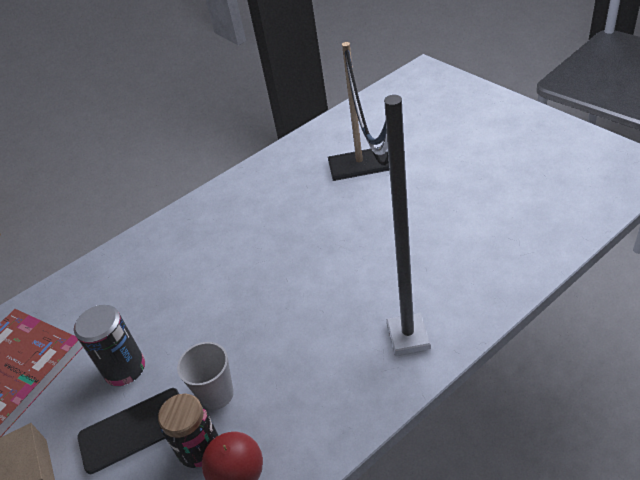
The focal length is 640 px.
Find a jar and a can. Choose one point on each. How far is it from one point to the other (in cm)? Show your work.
Jar: pixel (186, 428), depth ~ 79.8 cm
Can: pixel (110, 345), depth ~ 90.7 cm
Difference across the image ~ 15.6 cm
Depth difference = 90.7 - 79.8 = 10.9 cm
Distance = sqrt(difference across the image**2 + depth difference**2) = sqrt(15.6**2 + 10.9**2) = 19.0 cm
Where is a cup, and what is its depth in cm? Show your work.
Pixel: (204, 369)
Opposite edges: (189, 348), (231, 398)
Span in pixels = sqrt((231 - 189)**2 + (398 - 348)**2) = 65 px
Actual span ~ 9.3 cm
Depth = focal length * actual span / span in pixels = 640 * 9.3 / 65 = 91.6 cm
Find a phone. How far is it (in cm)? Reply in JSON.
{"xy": [122, 433], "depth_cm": 90.7}
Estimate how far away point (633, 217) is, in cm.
107.7
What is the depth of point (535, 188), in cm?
115.9
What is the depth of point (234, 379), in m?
0.956
